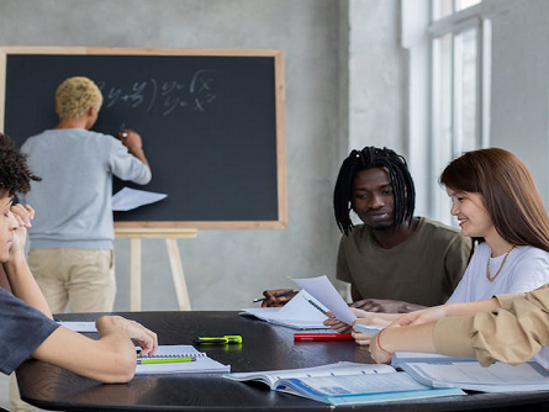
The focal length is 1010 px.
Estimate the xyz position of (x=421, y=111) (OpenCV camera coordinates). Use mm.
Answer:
(946, -608, 6504)

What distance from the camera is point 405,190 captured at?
3340 millimetres

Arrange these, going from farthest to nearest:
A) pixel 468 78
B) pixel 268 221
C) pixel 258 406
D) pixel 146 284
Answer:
pixel 146 284 > pixel 468 78 > pixel 268 221 > pixel 258 406

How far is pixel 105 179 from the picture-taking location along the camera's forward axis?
4574 mm

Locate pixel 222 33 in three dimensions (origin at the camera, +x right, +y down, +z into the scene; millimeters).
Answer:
(-353, -1174, 6920)

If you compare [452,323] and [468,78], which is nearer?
[452,323]

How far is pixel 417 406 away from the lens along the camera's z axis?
1.65 m

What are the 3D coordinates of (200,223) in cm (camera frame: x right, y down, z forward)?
(-36, 9, 490)

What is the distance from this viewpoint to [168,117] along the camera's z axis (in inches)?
198

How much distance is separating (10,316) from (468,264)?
1654 mm

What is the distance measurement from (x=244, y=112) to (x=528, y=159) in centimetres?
144

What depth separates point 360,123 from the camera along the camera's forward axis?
258 inches

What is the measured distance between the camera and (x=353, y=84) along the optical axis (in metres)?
6.58

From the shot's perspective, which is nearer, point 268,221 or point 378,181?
point 378,181

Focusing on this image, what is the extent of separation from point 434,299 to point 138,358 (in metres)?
1.38

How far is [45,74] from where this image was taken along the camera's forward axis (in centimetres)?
500

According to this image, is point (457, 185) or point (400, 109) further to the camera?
point (400, 109)

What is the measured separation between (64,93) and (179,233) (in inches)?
34.5

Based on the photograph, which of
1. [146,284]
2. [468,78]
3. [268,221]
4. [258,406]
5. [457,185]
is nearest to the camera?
[258,406]

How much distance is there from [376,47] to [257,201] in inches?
81.8

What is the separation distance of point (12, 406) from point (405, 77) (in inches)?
133

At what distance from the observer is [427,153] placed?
21.2 feet

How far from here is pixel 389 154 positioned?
11.4ft
